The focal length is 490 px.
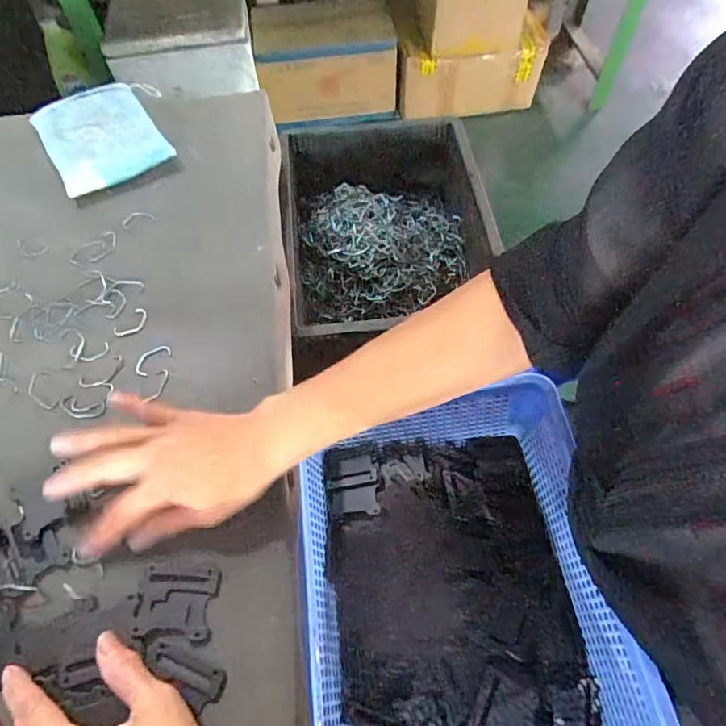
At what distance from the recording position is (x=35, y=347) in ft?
1.420

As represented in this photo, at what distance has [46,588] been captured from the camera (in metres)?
0.331

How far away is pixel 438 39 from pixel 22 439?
1.690m

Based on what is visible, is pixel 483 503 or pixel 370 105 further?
pixel 370 105

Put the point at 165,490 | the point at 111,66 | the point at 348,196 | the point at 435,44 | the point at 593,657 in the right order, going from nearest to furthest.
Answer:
the point at 165,490, the point at 593,657, the point at 348,196, the point at 111,66, the point at 435,44

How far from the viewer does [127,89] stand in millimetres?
595

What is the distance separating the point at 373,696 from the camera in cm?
38.3

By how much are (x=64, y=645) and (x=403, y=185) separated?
2.298 feet

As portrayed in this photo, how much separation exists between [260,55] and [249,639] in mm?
1708

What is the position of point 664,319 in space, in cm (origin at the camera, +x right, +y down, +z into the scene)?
(14.4, -2.1, 23.4)

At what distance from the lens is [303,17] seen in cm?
163.2

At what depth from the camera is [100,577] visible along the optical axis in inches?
13.13

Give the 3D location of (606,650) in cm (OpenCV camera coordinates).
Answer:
(18.1, 21.5, 36.7)

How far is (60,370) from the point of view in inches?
16.62

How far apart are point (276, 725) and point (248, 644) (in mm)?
48

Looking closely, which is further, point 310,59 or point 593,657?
point 310,59

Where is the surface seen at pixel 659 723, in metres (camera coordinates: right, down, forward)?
(0.189, 0.230, 0.314)

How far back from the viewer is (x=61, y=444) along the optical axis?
352 mm

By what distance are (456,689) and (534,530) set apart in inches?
5.61

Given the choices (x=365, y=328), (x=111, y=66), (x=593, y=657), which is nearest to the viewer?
(x=593, y=657)

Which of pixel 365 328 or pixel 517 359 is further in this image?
pixel 365 328

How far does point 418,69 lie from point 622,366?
1670 mm

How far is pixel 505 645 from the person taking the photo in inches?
15.42
